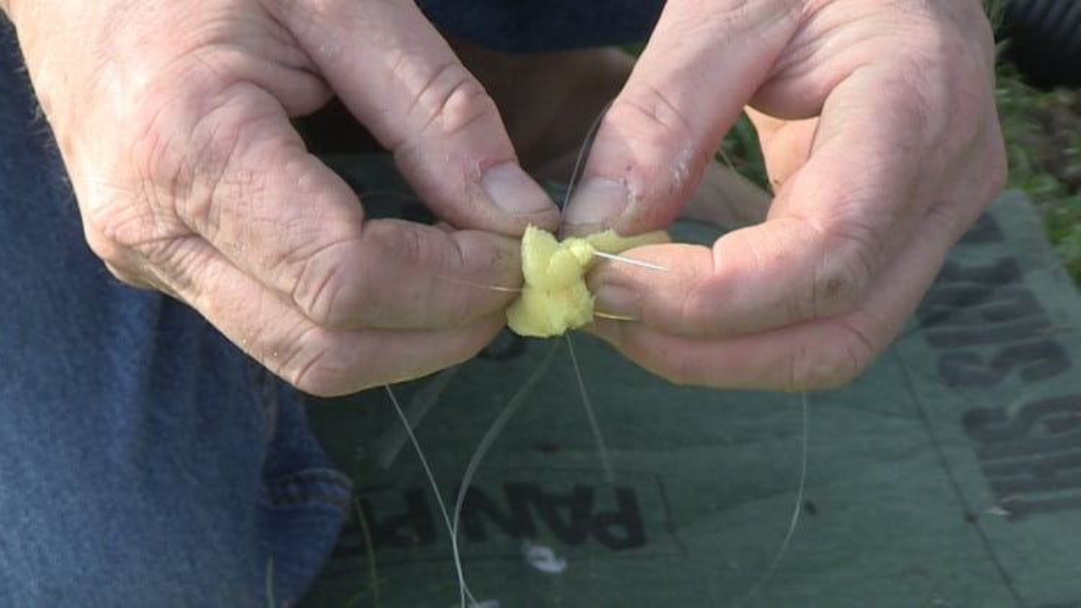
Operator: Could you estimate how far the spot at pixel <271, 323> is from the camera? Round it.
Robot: 0.42 m
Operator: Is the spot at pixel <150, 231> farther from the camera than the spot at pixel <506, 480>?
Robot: no
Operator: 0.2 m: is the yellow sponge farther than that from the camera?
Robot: yes
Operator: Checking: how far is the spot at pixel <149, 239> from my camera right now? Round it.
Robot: 0.43 m
